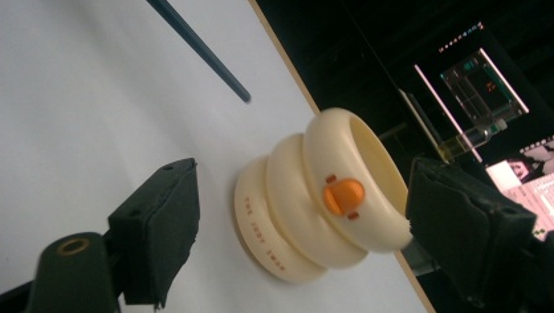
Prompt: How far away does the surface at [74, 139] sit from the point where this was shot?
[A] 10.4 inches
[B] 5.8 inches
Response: [B] 5.8 inches

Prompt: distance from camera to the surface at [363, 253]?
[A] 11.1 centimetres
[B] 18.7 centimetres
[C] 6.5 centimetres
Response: [B] 18.7 centimetres

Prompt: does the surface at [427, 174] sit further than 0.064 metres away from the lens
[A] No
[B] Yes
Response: [B] Yes

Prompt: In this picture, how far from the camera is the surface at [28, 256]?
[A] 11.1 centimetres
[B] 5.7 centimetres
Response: [A] 11.1 centimetres

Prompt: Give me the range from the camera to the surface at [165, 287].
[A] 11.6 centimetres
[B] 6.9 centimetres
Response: [B] 6.9 centimetres

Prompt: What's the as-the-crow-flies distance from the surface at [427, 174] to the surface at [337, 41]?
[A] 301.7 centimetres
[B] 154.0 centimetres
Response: [B] 154.0 centimetres

